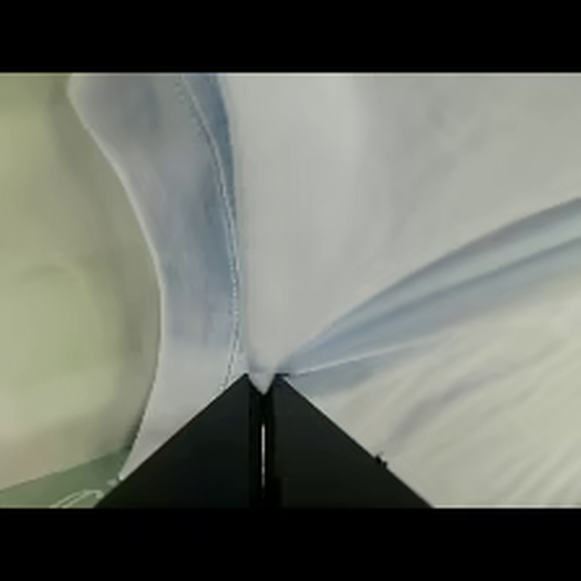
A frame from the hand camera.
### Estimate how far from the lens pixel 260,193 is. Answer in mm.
176 mm

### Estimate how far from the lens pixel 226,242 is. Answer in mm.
181 mm

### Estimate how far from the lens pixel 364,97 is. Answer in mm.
171 mm

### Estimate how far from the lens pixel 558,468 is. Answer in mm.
359 mm

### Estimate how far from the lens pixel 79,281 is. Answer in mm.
170 mm

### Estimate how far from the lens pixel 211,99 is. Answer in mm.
155 mm

